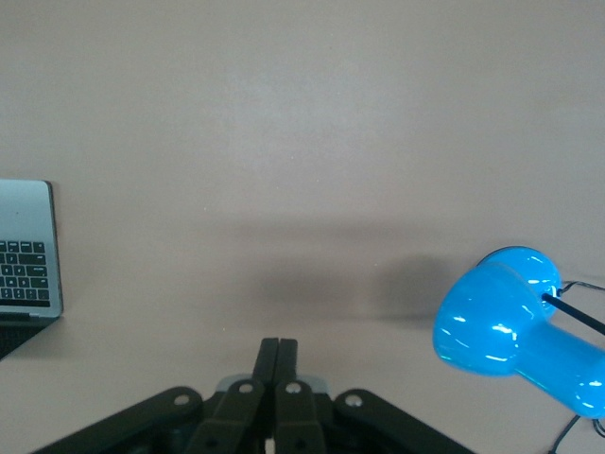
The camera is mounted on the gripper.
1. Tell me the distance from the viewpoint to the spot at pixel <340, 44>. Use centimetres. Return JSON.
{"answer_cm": 49.9}
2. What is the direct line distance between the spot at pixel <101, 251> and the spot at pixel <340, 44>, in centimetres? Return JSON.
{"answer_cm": 46.1}
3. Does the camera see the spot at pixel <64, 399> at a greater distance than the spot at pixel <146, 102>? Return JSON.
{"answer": true}
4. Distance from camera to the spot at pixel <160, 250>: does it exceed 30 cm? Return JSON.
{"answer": true}
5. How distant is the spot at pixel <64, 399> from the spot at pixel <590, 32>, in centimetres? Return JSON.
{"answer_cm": 96.3}
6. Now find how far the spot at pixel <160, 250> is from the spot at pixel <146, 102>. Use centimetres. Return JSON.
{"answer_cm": 21.4}
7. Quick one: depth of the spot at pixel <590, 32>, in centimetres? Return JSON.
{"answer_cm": 49.5}
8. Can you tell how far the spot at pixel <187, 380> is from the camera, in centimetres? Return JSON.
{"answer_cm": 58.9}
